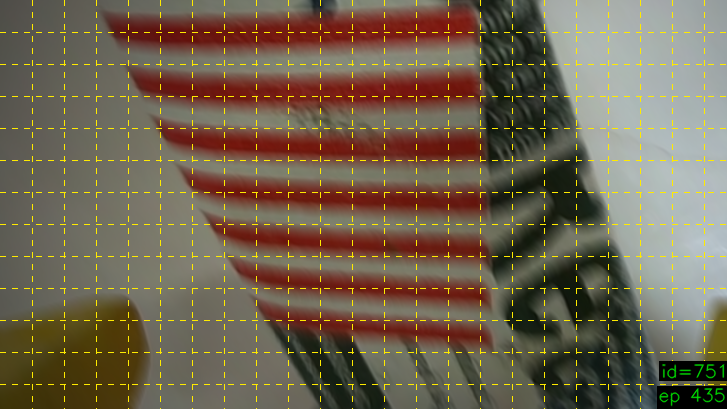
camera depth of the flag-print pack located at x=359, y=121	7.9 cm
